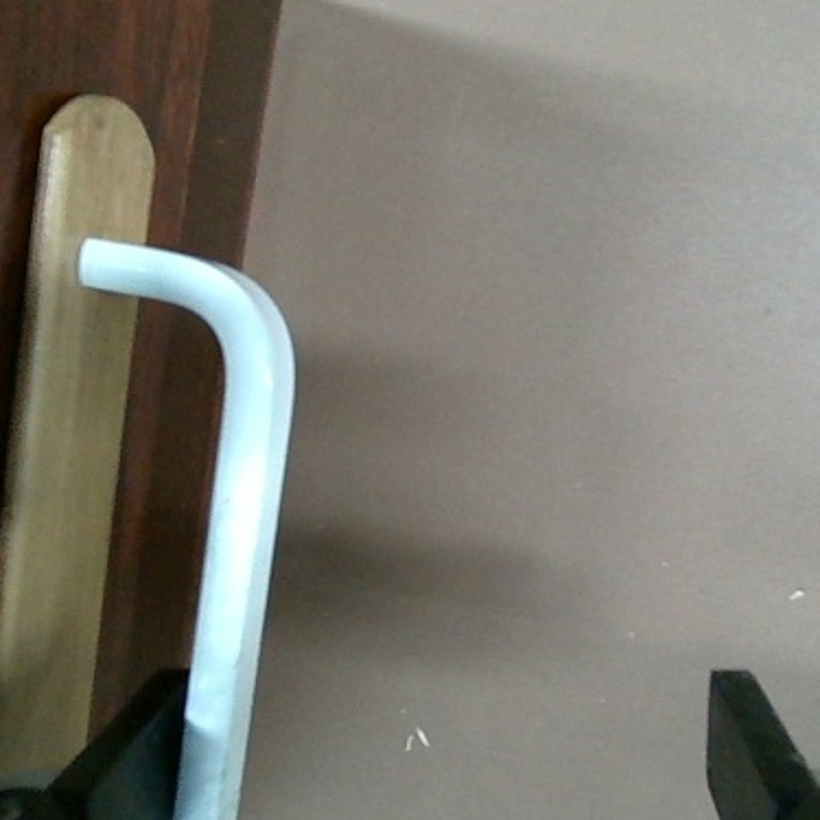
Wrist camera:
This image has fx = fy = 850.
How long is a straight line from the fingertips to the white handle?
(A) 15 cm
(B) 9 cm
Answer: B
